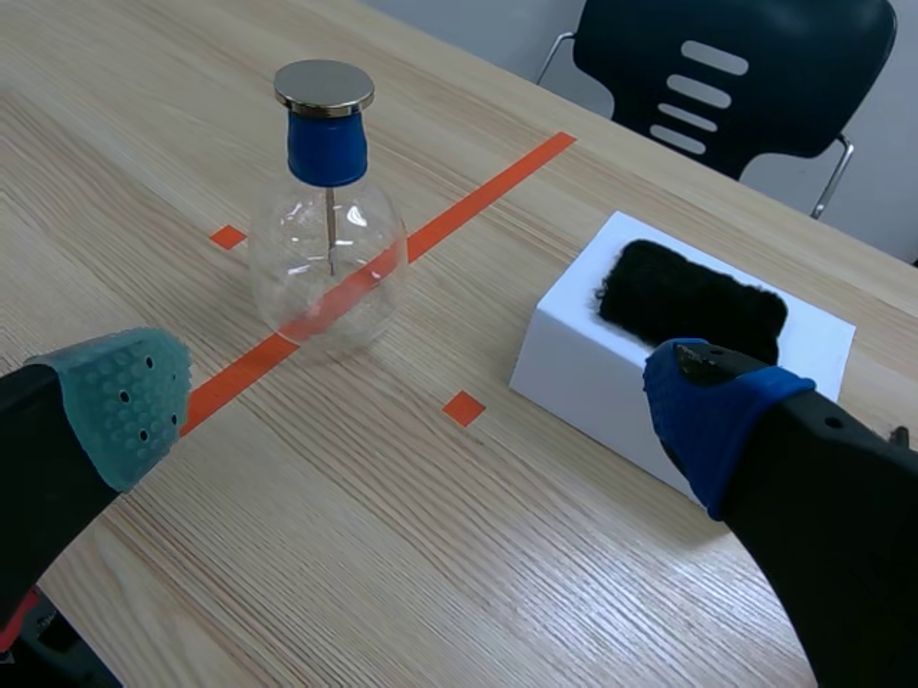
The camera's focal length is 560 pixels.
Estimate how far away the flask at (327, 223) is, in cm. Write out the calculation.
True span ≈ 16.1 cm
Endpoints: (327, 60), (327, 353)
Span in pixels = 353 - 60 = 293 px
Depth = focal length * true span / span in pixels = 560 * 16.1 / 293 = 30.8 cm
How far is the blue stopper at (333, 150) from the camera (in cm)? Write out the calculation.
True span ≈ 3.7 cm
Endpoints: (288, 149), (366, 151)
Span in pixels = sqrt((366 - 288)^2 + (151 - 149)^2) = 78 px
Depth = focal length * true span / span in pixels = 560 * 3.7 / 78 = 26.6 cm
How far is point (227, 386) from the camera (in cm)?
32.9
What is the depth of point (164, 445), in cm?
10.4
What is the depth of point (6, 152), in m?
0.429
